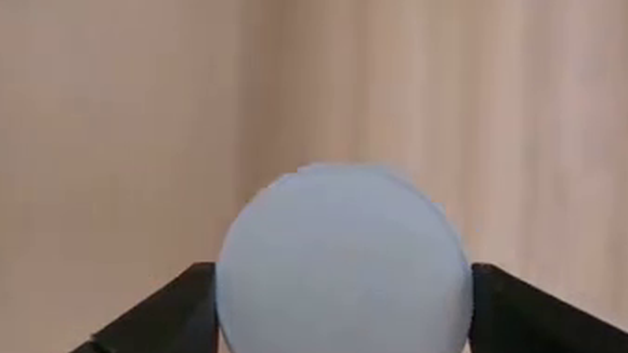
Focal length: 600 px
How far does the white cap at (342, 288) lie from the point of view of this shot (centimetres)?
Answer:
approx. 10.3 centimetres
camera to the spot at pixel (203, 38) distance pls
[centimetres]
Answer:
approx. 21.2 centimetres
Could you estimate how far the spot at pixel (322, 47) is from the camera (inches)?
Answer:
approx. 9.2 inches
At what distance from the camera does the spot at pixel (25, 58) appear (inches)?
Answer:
approx. 7.3 inches
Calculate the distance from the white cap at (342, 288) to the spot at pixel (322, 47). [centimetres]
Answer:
approx. 14.8 centimetres
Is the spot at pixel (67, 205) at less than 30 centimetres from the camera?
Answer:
yes
